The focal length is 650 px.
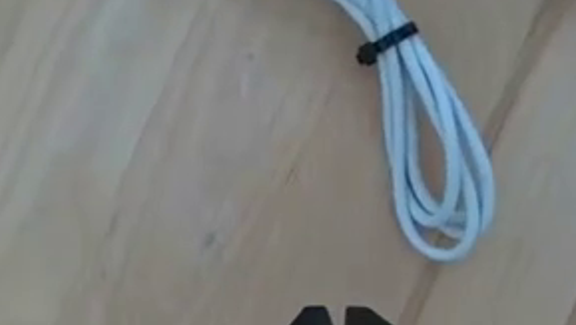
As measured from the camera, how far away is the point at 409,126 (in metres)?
0.187

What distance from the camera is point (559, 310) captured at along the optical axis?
195 millimetres

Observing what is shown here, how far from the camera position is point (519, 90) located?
7.84 inches

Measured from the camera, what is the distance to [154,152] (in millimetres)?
193

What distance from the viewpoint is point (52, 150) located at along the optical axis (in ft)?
0.630

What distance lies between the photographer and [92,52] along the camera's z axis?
19.5 cm

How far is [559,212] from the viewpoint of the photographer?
0.646 ft

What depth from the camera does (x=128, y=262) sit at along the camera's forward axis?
0.191 metres

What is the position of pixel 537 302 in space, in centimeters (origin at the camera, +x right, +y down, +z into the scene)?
(7.6, 4.3, 19.5)

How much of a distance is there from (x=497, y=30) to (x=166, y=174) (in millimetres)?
109

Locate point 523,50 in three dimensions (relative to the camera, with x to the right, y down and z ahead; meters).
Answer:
(0.071, -0.033, 0.200)

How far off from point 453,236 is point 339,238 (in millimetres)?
33

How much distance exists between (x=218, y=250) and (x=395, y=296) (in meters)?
0.055

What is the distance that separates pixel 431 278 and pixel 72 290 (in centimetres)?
10.8
